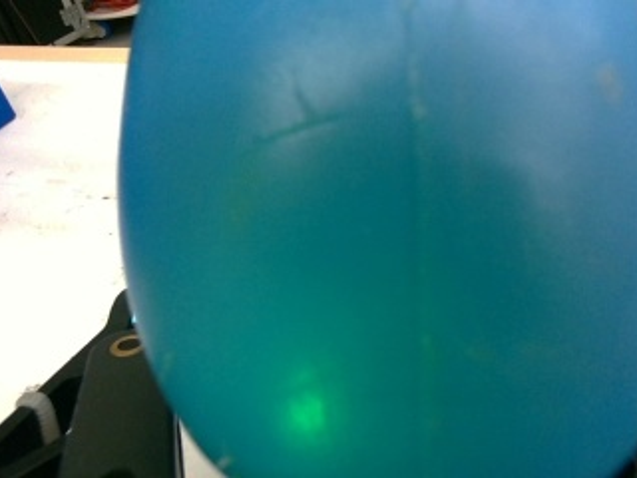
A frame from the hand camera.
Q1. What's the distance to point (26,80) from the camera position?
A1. 44.1 cm

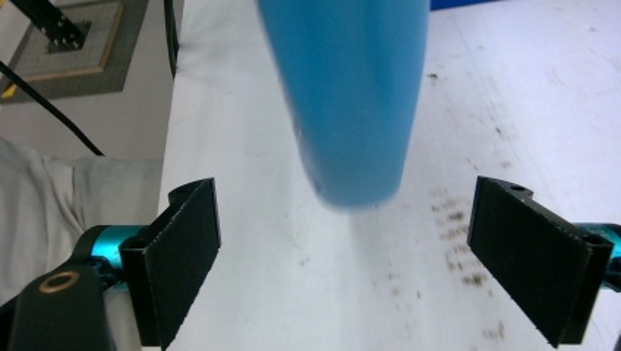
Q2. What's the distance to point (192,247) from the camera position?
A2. 8.2 cm

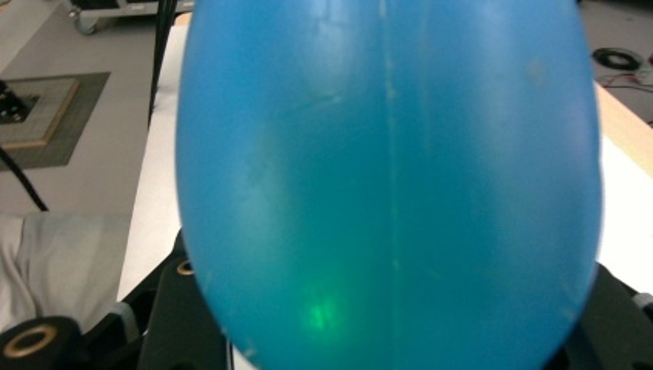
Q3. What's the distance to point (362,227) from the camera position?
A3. 4.9 cm

